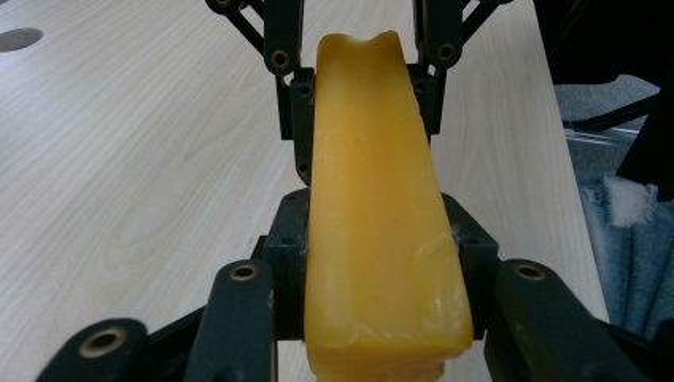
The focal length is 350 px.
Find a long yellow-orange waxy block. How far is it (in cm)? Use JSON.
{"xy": [387, 311], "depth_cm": 6.6}
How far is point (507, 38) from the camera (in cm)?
35.9
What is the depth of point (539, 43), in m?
0.353
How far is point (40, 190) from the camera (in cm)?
21.8
